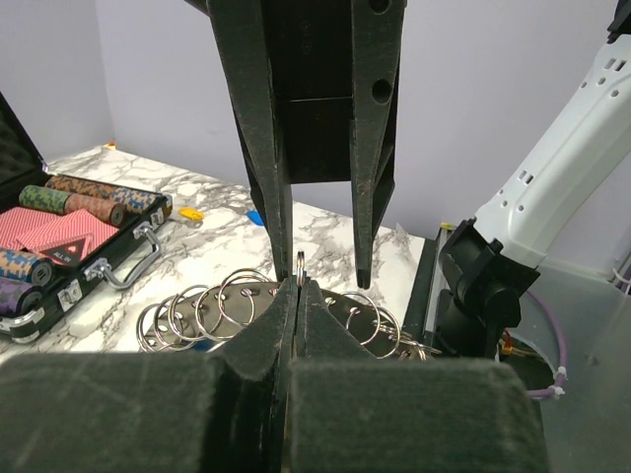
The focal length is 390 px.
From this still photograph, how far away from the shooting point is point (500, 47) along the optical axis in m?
0.552

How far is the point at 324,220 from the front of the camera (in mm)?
683

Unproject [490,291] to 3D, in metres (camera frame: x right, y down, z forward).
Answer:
(0.162, 0.047, 0.360)

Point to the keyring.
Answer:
[228,306]

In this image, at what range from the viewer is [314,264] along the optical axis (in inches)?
22.13

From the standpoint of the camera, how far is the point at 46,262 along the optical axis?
16.79 inches

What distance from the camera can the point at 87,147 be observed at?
816 mm

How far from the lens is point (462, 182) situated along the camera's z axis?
0.663 m

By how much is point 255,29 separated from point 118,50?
78.3 centimetres

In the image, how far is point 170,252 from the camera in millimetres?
538

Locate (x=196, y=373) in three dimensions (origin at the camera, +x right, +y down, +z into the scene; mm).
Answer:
(-11, 12, 34)

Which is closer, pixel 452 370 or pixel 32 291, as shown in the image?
pixel 452 370

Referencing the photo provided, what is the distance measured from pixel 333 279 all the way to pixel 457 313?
0.179m

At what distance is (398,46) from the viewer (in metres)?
0.151

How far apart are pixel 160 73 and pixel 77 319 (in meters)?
0.546

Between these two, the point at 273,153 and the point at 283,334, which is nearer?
the point at 283,334

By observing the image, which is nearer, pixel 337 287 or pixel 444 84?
pixel 337 287

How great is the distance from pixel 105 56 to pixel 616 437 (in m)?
1.012
